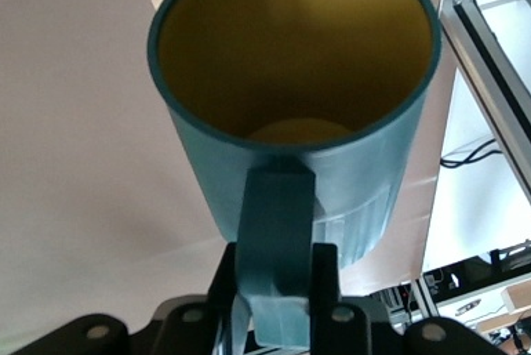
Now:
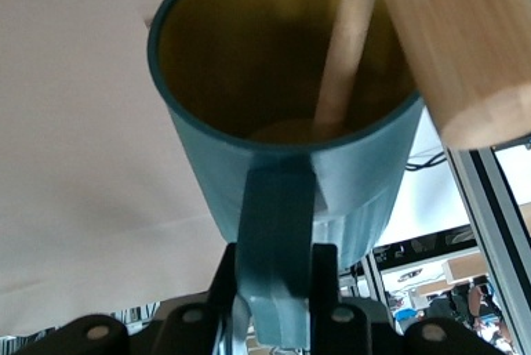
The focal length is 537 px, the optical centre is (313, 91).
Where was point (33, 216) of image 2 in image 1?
[58, 235]
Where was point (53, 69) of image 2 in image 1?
[56, 46]
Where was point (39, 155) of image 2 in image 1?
[55, 156]
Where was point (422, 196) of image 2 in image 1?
[467, 205]
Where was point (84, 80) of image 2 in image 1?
[91, 59]
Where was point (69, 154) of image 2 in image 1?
[86, 154]
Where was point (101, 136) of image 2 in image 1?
[116, 130]
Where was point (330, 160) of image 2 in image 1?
moved
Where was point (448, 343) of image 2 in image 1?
on the gripper
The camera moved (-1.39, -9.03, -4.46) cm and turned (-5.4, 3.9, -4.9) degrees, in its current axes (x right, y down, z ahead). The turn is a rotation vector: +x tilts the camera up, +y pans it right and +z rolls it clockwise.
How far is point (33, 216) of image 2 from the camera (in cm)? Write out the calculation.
In image 1: (58, 235)
Lens distortion: small
Without the rotation = (58, 235) rotated by (5.4, -3.9, 4.9) degrees = (7, 162)
Shift in y = 162 - 216 = -54 px
Pixels from centre = 162 - 91 = 71 px
Depth = (focal length · move down - pixels from centre · move ahead) / shift = (537 · (-9.03) - 71 · (-4.46)) / (-54) = (-4849.11 - (-316.66)) / (-54) = -4532.45 / (-54) = 83.9 cm
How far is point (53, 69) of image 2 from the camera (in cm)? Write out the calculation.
In image 1: (56, 46)
Lens distortion: small
Without the rotation = (56, 46) rotated by (5.4, -3.9, 4.9) degrees = (13, -33)
Shift in y = -33 - 69 = -102 px
Pixels from centre = -33 - 91 = -124 px
Depth = (focal length · move down - pixels from centre · move ahead) / shift = (537 · (-9.03) - (-124) · (-4.46)) / (-102) = (-4849.11 - 553.04) / (-102) = -5402.15 / (-102) = 53.0 cm
